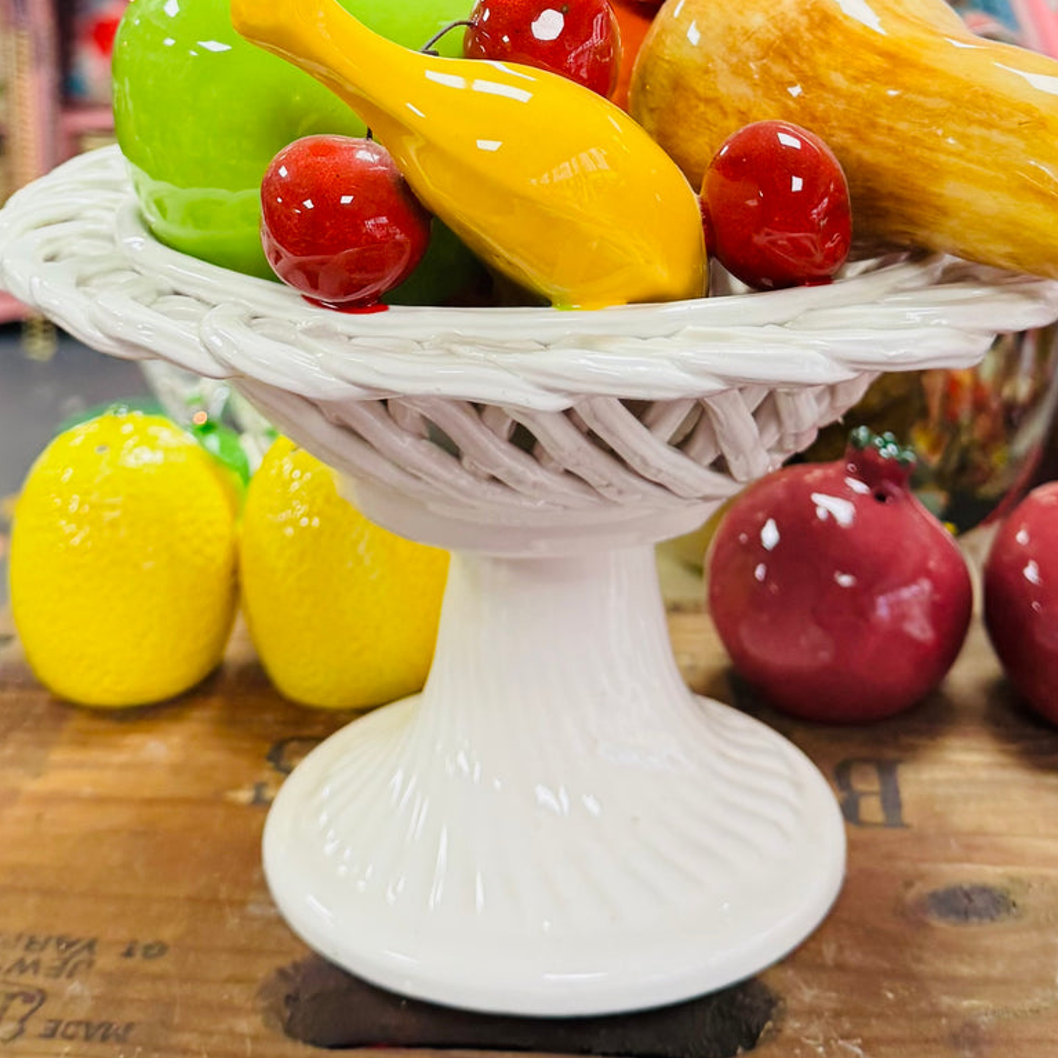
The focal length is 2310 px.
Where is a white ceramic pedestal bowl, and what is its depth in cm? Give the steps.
Position in the image: (537, 611)
Edges: (111, 151), (708, 986)
Apparent span = √((708 - 111)² + (986 - 151)²) = 1026 px
Real span ≈ 23.0 cm
Depth = focal length × real span / apparent span = 2310 × 23.0 / 1026 = 51.8 cm
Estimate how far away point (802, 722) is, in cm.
63.5
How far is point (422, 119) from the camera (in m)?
0.428
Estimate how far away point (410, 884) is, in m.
0.536
